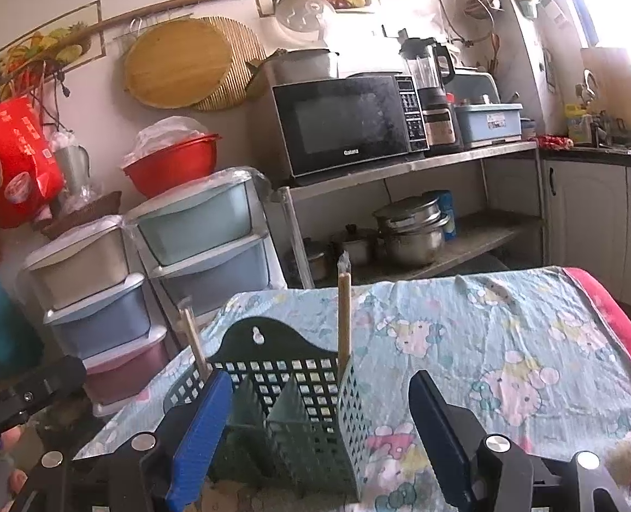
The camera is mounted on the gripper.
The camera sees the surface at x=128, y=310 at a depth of 79 cm.
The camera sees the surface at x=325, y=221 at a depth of 128 cm.
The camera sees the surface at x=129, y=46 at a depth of 89 cm.
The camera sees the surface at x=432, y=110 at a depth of 100 cm.
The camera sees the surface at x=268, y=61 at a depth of 80 cm.
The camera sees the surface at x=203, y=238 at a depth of 83 cm.
